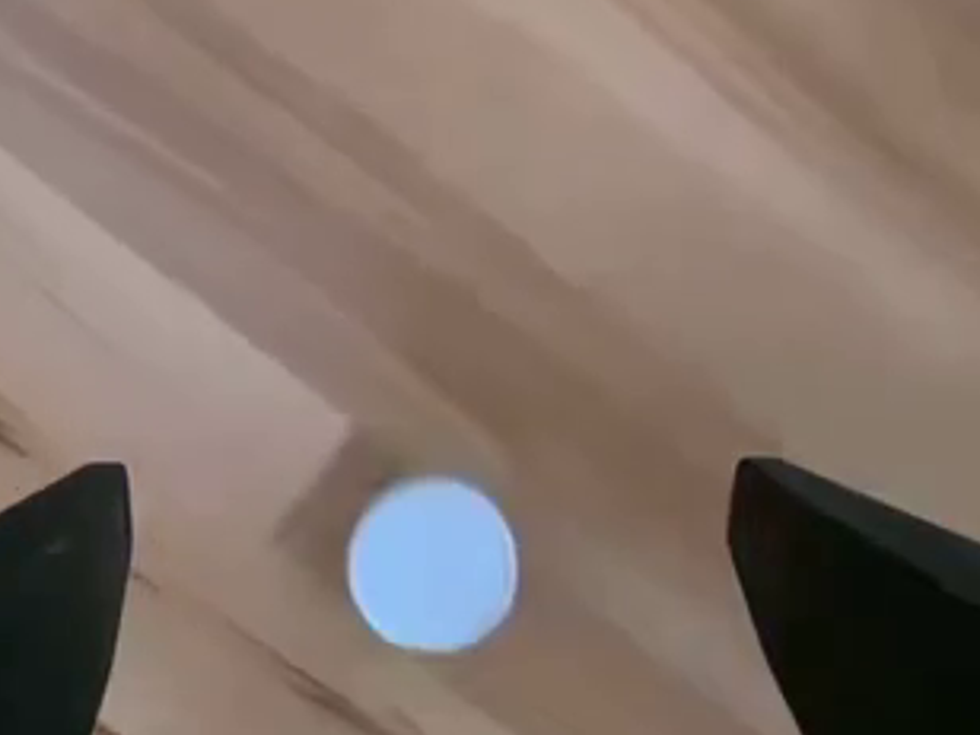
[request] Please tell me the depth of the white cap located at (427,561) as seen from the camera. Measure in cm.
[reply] 15.7 centimetres
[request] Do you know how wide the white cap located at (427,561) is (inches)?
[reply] 1.0 inches
